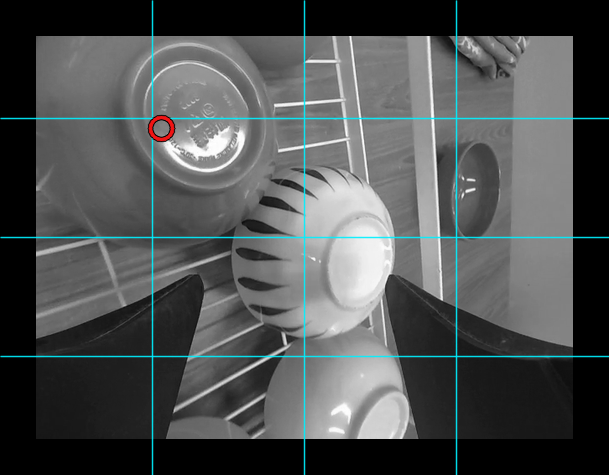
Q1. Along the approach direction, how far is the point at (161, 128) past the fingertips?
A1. about 1.8cm

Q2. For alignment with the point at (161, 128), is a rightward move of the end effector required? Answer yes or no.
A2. no

